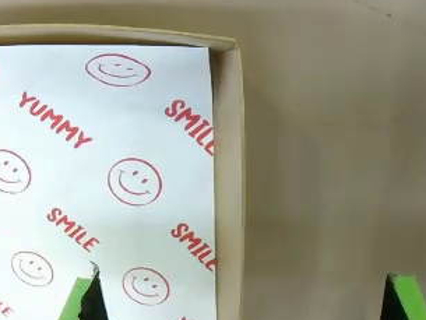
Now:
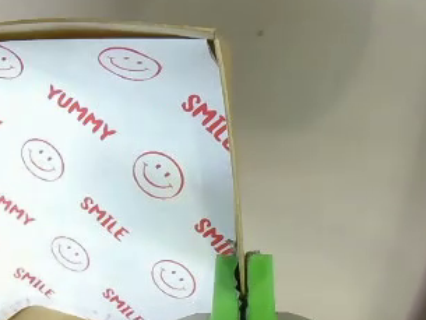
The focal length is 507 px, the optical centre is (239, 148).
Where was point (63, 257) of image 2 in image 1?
moved
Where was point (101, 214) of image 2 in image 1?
moved
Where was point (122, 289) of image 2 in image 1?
out of view
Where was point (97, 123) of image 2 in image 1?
moved
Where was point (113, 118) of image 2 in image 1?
moved
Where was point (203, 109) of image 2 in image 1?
moved
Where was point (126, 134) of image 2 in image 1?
moved
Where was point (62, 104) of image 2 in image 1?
moved
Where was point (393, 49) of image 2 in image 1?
out of view
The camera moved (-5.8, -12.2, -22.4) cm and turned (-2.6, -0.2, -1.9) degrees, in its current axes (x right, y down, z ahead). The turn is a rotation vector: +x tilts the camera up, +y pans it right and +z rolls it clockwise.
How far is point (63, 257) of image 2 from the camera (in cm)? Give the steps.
Same point in image 1: it moved, so can't triangulate
Depth ≈ 17.0 cm
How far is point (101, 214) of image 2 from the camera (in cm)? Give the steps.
Same point in image 1: it moved, so can't triangulate
Depth ≈ 15.5 cm
